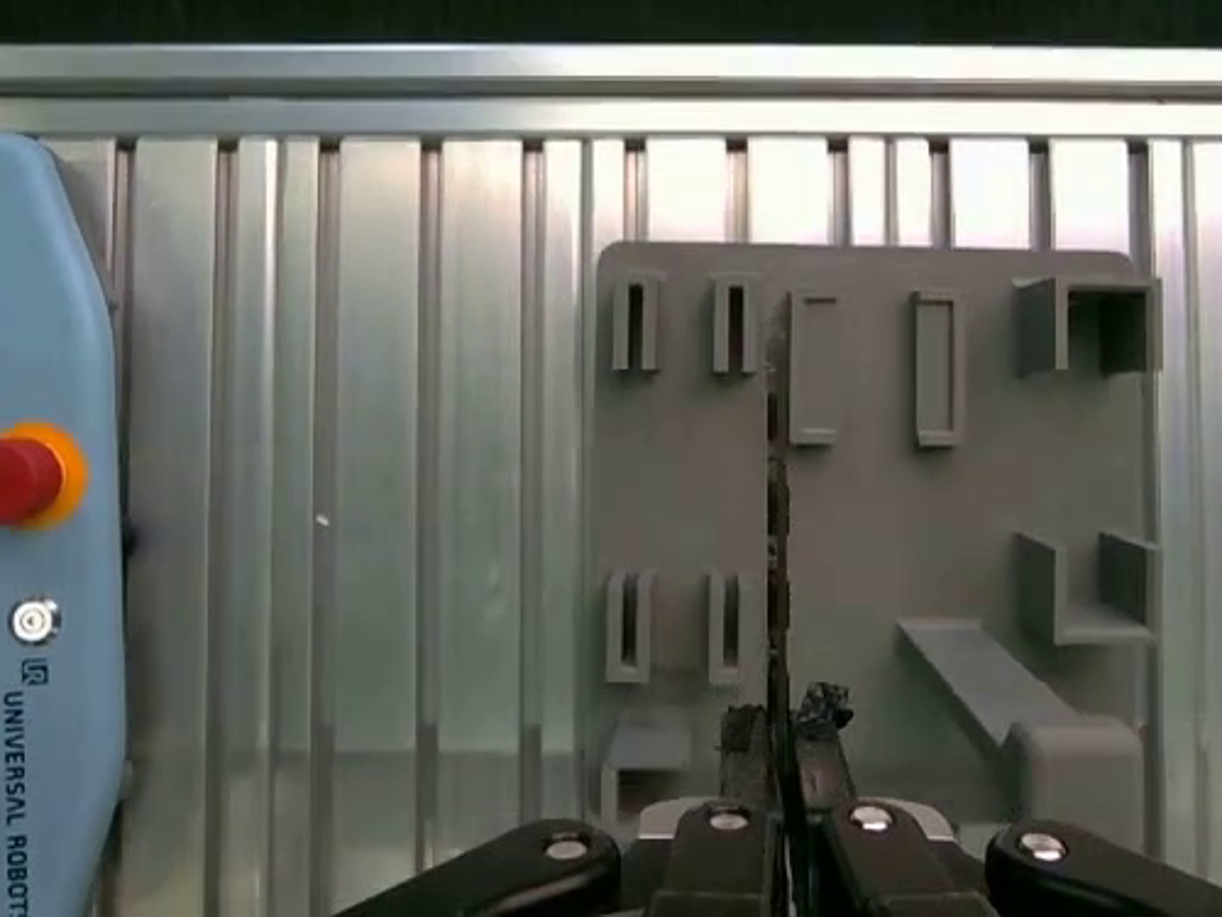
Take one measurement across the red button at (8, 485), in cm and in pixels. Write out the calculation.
Actual span: about 2.8 cm
Opposite edges: (8, 438), (8, 524)
Span in pixels = 524 - 438 = 86 px
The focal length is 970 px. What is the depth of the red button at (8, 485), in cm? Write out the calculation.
Distance from the camera = focal length * actual span / span in pixels = 970 * 2.8 / 86 = 31.6 cm
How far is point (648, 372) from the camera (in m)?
0.366
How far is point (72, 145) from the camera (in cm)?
36.9
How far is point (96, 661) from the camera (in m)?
0.332
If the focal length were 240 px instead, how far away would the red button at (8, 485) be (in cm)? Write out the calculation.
Distance from the camera = focal length * actual span / span in pixels = 240 * 2.8 / 86 = 7.8 cm
